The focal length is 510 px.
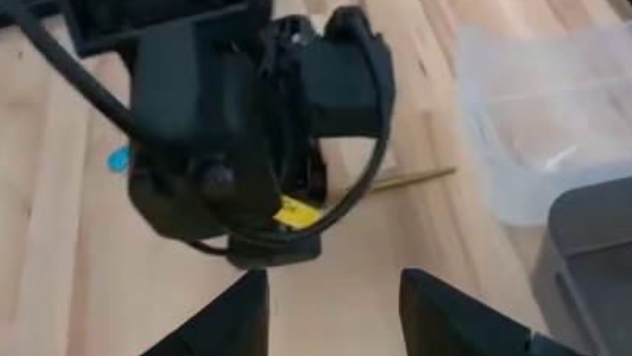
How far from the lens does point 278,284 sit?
0.380 meters

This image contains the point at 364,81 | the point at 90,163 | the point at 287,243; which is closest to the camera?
the point at 287,243

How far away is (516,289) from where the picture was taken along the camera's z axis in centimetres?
36.1

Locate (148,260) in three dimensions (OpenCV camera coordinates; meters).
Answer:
(-0.135, 0.067, 0.403)

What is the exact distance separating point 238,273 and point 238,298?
0.311m

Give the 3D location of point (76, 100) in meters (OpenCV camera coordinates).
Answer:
(-0.246, -0.080, 0.514)

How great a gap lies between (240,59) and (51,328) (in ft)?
0.969

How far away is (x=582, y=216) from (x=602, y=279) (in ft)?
0.183

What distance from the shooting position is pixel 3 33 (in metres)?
0.590

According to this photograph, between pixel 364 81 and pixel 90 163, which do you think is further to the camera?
pixel 90 163

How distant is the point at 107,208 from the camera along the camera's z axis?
17.14 inches

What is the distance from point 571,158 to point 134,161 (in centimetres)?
35.5

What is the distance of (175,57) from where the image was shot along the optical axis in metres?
0.187

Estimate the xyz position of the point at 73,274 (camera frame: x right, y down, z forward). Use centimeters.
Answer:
(-19.8, 7.9, 40.3)

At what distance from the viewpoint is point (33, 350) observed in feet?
1.213

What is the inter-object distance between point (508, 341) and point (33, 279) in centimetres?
42.5

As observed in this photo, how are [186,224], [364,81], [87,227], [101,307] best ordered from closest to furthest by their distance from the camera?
[186,224] < [364,81] < [101,307] < [87,227]

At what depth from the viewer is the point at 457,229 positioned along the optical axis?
39.1 cm

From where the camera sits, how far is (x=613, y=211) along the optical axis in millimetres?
338

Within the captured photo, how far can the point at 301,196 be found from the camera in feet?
0.932

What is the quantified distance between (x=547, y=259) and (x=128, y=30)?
26.5 cm

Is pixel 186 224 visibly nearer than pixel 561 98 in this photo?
Yes

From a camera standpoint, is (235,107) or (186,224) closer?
(235,107)
